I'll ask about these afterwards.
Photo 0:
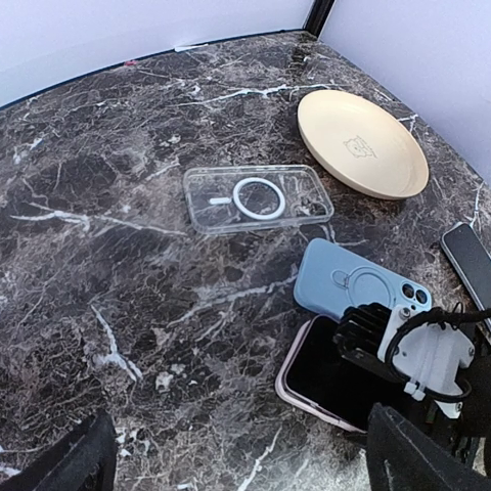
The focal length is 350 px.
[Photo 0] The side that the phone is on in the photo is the right.
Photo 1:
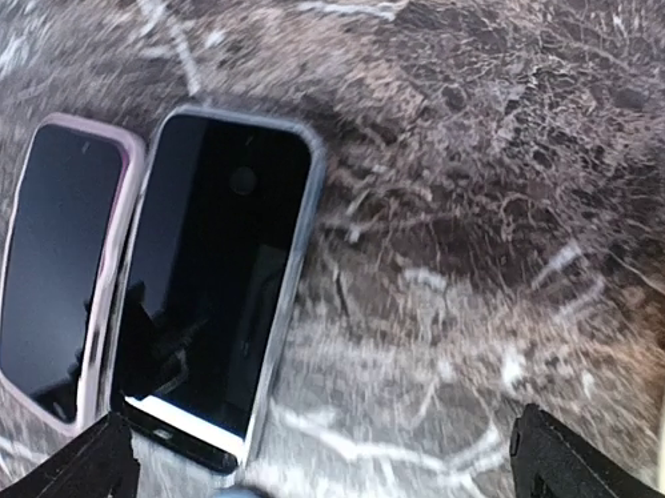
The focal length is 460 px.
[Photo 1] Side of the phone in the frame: left.
